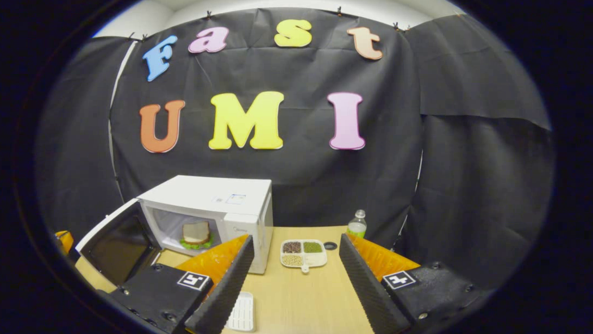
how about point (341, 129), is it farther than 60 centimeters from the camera Yes
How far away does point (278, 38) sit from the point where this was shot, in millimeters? 670
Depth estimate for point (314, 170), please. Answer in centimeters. 81.5
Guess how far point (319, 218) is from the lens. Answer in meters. 0.868
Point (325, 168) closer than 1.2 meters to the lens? Yes
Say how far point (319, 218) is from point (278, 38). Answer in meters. 1.104
